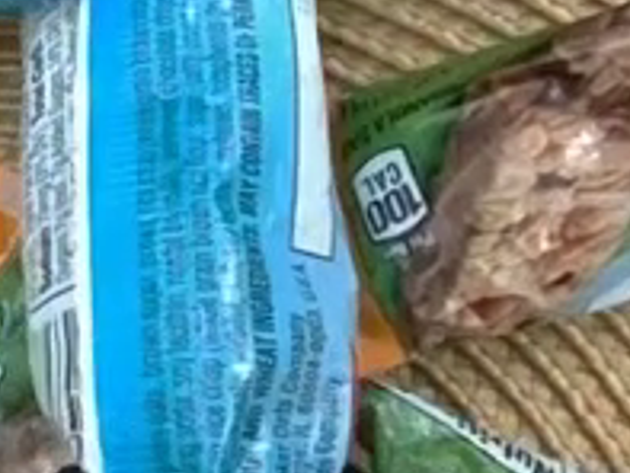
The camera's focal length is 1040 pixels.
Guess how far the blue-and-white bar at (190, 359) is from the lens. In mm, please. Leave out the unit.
96

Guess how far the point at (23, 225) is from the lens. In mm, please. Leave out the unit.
109

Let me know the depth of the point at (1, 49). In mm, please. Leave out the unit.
143

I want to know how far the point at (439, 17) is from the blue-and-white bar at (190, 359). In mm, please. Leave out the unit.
70

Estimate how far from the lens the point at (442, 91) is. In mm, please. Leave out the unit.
123

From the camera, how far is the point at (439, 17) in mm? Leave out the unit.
146

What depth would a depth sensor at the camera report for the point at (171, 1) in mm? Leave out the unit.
110

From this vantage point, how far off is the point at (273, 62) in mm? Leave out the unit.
110

